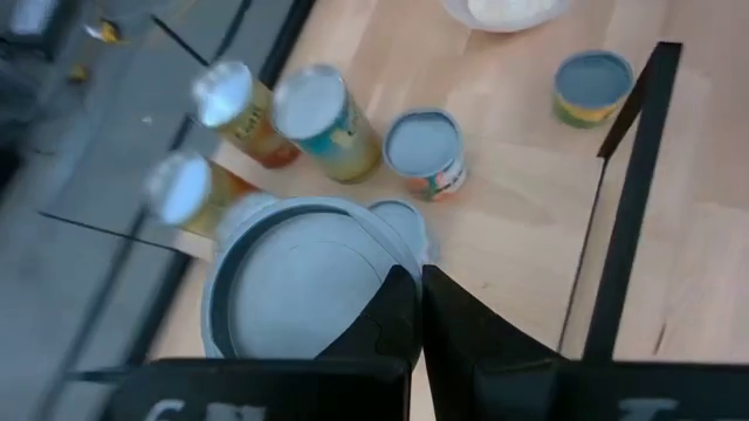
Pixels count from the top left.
1. Which side edge of the image does the silver-topped can at (x=423, y=146) manage to be nearer to than the yellow-sided can at (x=193, y=188), right or left?
right
2. One person says the silver-topped can at (x=423, y=146) is left of the yellow-sided can at (x=193, y=188) in the camera view; another says right. Which word did the mistaken person use: right or left?
left
